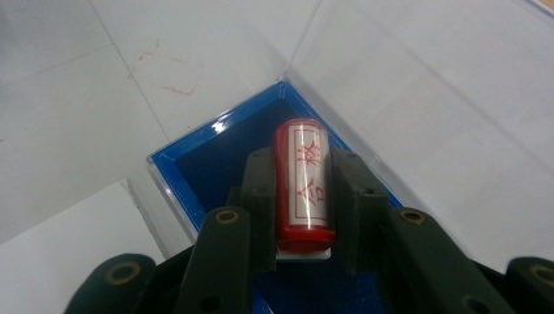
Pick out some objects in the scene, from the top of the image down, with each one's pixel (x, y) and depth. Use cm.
- blue plastic box: [197, 172]; 13.6 cm
- white paper sheet: [42, 267]; 12.7 cm

